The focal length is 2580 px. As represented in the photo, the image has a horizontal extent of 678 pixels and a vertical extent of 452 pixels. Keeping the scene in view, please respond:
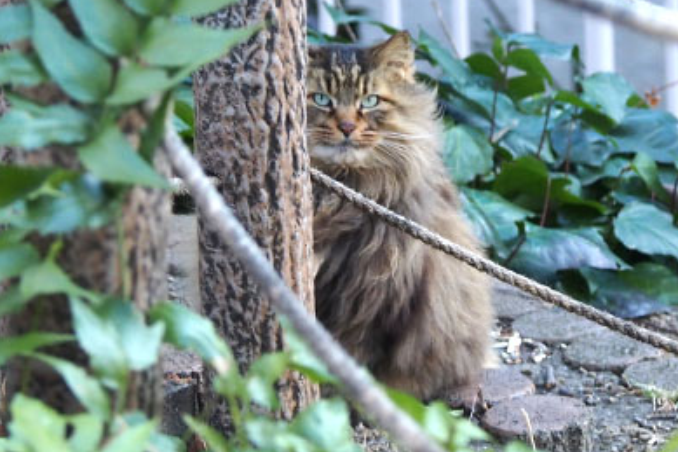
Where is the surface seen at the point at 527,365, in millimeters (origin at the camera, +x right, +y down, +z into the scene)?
(492, 365, 6764)

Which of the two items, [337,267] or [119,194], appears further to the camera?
[337,267]

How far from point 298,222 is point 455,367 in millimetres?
1528

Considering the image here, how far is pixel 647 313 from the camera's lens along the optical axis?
7.64m

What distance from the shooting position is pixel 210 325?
2740 millimetres

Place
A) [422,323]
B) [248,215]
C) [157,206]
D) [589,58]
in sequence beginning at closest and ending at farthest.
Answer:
[157,206]
[248,215]
[422,323]
[589,58]

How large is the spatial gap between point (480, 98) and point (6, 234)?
20.2 ft

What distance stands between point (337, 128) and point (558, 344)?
1.42 metres

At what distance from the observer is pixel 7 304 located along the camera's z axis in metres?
2.54

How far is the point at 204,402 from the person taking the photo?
15.8 feet

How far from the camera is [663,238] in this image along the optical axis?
7938mm

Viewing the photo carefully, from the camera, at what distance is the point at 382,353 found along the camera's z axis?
5.93 meters

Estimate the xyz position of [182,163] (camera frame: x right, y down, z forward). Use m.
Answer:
(-0.16, -0.06, 2.64)

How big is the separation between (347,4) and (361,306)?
690 cm

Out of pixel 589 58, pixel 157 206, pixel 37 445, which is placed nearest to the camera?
pixel 37 445

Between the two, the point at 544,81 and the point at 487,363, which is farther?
the point at 544,81

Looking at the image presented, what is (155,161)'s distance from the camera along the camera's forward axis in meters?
2.71

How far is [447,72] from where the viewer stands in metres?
8.62

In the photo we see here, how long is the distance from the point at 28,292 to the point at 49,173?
0.16 meters

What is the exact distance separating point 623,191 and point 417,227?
3.57 meters

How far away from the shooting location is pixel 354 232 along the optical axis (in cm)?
596

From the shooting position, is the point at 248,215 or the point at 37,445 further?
the point at 248,215

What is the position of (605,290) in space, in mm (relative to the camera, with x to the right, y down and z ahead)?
(801, 194, 7774)
